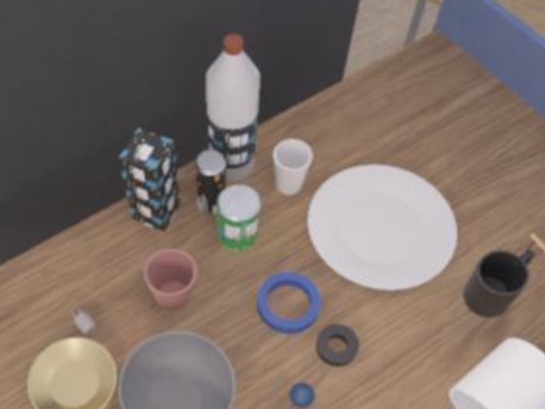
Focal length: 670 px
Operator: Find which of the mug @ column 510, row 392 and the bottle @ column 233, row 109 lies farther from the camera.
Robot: the bottle
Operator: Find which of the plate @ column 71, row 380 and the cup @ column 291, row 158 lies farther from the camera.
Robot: the cup
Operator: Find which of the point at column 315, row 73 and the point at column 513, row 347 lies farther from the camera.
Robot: the point at column 315, row 73
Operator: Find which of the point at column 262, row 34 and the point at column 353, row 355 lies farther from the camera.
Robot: the point at column 262, row 34
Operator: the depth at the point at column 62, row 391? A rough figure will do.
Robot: 41 inches
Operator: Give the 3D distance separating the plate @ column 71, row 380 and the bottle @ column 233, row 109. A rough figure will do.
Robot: 20 inches
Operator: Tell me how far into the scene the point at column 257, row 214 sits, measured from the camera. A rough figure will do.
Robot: 45 inches
